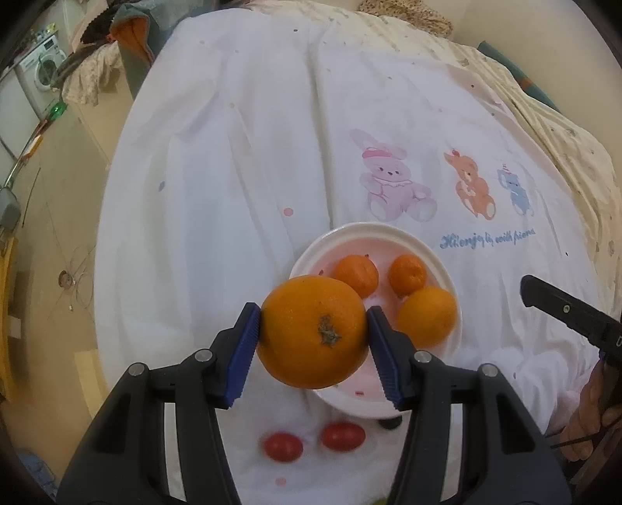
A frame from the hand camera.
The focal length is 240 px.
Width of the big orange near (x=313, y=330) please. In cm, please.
around 5.1 centimetres
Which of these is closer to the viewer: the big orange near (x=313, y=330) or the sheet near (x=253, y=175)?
the big orange
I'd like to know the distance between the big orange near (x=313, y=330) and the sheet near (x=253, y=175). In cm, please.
around 20.8 centimetres
